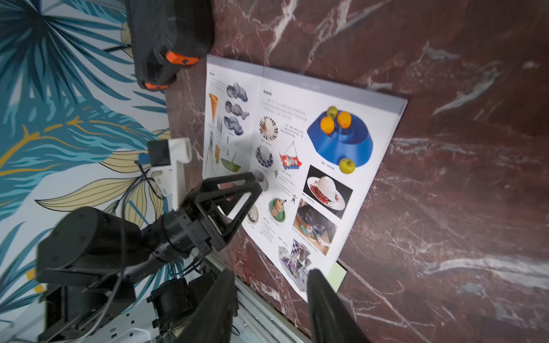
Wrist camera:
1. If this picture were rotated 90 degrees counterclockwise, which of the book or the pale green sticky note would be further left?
The book.
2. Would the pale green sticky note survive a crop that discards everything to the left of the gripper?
Yes.
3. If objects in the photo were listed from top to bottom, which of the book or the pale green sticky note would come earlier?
The book.
